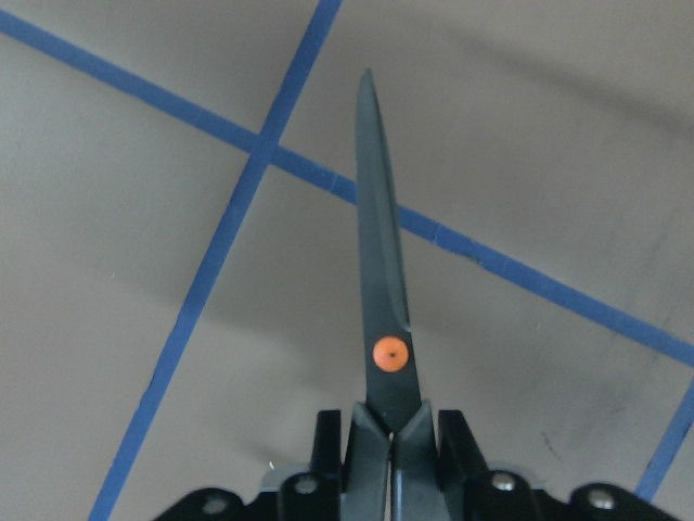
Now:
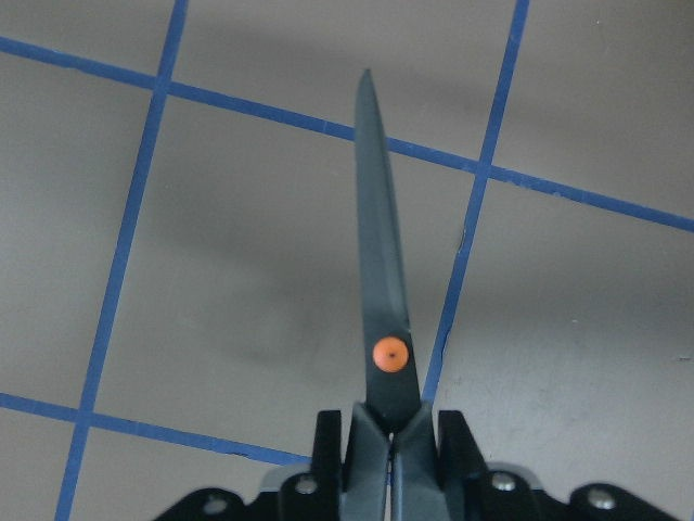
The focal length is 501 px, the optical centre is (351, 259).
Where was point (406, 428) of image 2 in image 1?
moved
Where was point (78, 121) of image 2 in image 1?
out of view
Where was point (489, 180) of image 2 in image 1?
out of view
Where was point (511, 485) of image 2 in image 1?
on the gripper
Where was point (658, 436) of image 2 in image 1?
out of view
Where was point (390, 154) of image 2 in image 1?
out of view
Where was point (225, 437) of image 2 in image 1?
[455, 228]
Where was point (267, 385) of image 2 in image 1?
[536, 163]
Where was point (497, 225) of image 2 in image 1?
out of view
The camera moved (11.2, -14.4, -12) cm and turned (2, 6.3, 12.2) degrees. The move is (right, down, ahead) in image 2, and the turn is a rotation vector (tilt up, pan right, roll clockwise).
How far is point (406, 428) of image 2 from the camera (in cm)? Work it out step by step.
In image 1: it moved, so can't triangulate
Depth ≈ 14.1 cm
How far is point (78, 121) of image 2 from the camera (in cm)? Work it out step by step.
In image 1: out of view, so can't triangulate
Depth ≈ 34.9 cm
